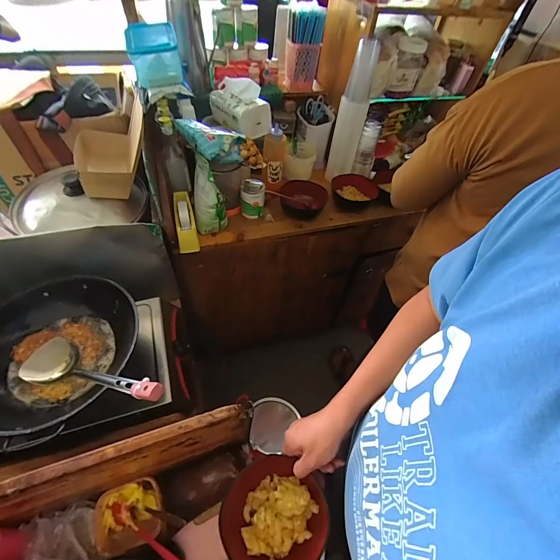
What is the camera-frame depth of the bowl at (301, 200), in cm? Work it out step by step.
Edges: (280, 200), (328, 200)
Physical size across the view: about 15.8 cm
Apparent size = 328 - 280 = 48 px
Focal length: about 310 px
Distance from the camera = focal length * physical size / apparent size = 310 * 15.8 / 48 = 102.0 cm
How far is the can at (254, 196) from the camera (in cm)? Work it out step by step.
Edges: (254, 179), (250, 219)
Physical size across the view: about 12.7 cm
Apparent size = sqrt((254 - 250)^2 + (219 - 179)^2) = 40 px
Distance from the camera = focal length * physical size / apparent size = 310 * 12.7 / 40 = 98.4 cm
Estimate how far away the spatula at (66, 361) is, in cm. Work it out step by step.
Edges: (20, 366), (164, 390)
Physical size across the view: about 26.0 cm
Apparent size = sqrt((164 - 20)^2 + (390 - 366)^2) = 146 px
Distance from the camera = focal length * physical size / apparent size = 310 * 26.0 / 146 = 55.2 cm
